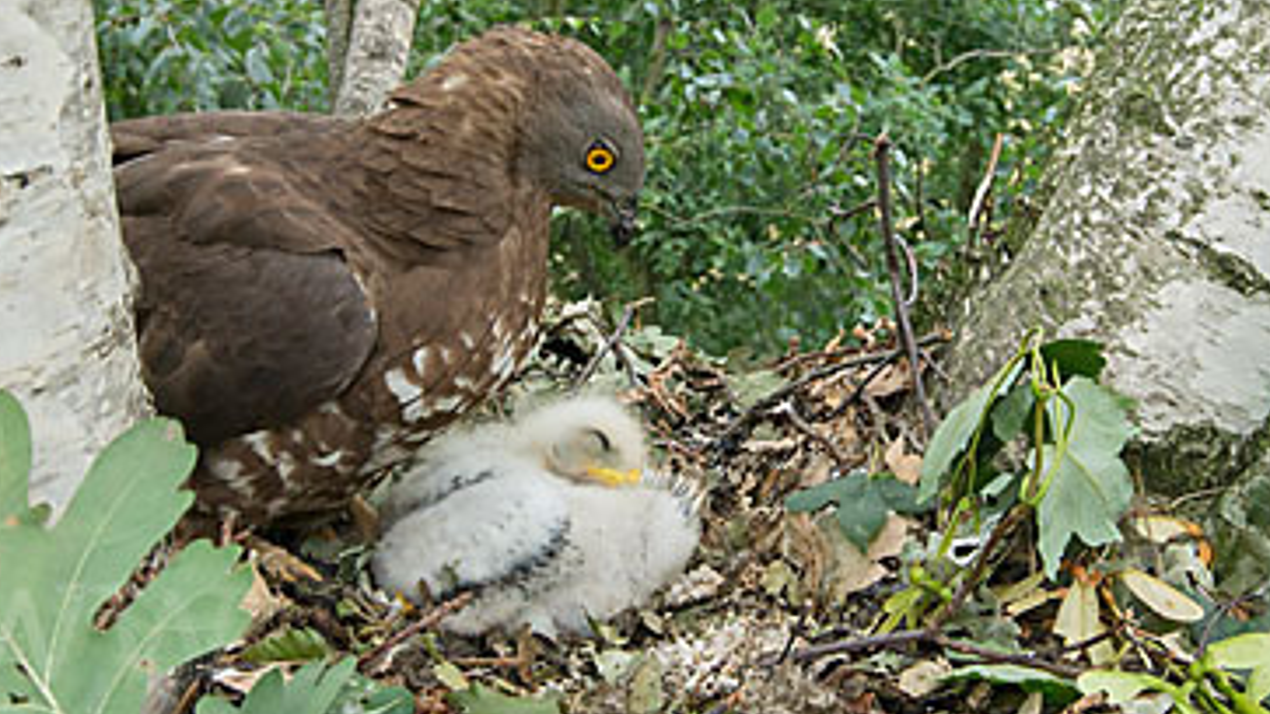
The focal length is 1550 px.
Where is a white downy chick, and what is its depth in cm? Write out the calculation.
Location: (537, 519)
Opposite edges: (379, 540), (694, 502)
Apparent size = √((694 - 379)² + (540 - 502)²) = 317 px
Real size ≈ 15.0 cm
Distance from the camera = focal length · real size / apparent size = 1550 · 15.0 / 317 = 73.3 cm
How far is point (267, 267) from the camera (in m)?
0.73
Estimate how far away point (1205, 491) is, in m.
0.62
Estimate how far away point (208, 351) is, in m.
0.71
